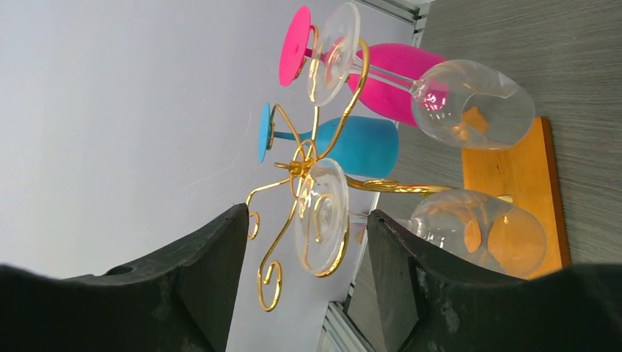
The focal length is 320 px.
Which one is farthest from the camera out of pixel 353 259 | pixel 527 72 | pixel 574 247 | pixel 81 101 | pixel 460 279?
pixel 353 259

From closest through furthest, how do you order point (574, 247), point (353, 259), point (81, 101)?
point (574, 247) → point (81, 101) → point (353, 259)

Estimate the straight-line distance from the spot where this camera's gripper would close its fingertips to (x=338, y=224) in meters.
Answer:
0.04

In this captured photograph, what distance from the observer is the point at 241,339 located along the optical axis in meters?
0.75

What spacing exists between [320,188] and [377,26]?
0.61 metres

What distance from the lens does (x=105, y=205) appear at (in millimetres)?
570

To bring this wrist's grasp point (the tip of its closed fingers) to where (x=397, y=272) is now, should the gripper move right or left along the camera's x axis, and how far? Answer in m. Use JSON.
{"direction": "right", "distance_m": 0.028}

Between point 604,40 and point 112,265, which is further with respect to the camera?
point 112,265

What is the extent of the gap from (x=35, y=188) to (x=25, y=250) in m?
0.11

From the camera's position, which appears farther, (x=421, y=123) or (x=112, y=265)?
(x=112, y=265)

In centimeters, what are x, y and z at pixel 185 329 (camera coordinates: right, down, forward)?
(-3.1, 3.7, 7.5)

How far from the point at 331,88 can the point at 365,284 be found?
597mm

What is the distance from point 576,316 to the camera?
3.6cm

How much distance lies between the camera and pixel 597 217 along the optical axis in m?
0.34

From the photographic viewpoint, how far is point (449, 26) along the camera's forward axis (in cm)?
57.8

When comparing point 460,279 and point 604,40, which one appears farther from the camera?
point 604,40

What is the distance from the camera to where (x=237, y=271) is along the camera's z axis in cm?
12.7

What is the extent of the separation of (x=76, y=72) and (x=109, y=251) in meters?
0.32

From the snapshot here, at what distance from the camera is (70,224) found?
1.818ft

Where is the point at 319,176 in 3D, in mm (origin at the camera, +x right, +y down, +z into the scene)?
(4, 0, 203)

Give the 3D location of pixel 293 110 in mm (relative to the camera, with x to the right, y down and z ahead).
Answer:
(-42, -140, 666)

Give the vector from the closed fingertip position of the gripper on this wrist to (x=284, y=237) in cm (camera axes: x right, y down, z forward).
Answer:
(-6.1, 12.3, 58.0)

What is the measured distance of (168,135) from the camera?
22.98 inches

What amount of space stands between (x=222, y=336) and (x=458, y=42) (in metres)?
0.60

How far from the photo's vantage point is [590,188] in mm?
352

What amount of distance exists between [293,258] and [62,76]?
22.05 inches

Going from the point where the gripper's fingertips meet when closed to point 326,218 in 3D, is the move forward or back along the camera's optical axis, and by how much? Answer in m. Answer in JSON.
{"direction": "forward", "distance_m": 0.045}
